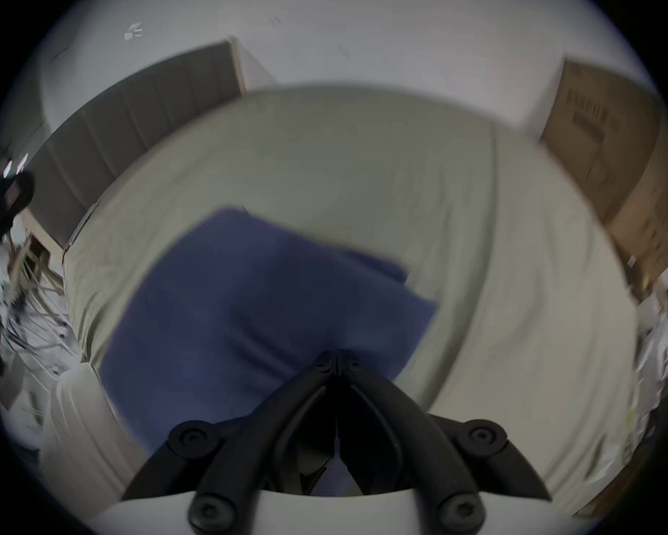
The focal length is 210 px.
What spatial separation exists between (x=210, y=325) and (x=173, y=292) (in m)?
0.05

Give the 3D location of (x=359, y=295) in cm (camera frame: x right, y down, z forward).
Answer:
(1.8, 1.9, 13.9)

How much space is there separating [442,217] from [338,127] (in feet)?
0.86

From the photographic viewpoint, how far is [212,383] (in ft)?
0.37

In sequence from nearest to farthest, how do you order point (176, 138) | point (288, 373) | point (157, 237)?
point (288, 373)
point (157, 237)
point (176, 138)

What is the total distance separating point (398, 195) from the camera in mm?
212

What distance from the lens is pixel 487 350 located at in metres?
0.12

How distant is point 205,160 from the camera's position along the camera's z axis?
294 mm

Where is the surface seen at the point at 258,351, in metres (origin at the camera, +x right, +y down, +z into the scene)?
(-0.050, 0.056, 0.126)

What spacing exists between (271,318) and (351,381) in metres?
0.08

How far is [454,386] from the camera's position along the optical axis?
112mm

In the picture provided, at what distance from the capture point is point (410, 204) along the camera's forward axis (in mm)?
203

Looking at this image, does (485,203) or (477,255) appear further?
(485,203)

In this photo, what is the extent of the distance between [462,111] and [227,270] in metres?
0.77

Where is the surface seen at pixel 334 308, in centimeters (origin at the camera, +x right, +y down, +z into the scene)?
(0.0, 2.7, 13.6)

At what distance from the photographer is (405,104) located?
43.2 cm

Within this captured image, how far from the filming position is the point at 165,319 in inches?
5.30

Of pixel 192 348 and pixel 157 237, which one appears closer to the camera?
pixel 192 348

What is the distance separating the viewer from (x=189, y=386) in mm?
111

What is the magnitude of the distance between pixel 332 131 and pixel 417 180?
0.19 metres

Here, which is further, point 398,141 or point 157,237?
point 398,141

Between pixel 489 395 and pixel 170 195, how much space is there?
1.477 ft

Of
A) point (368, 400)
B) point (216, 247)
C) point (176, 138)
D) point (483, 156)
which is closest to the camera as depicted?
point (368, 400)
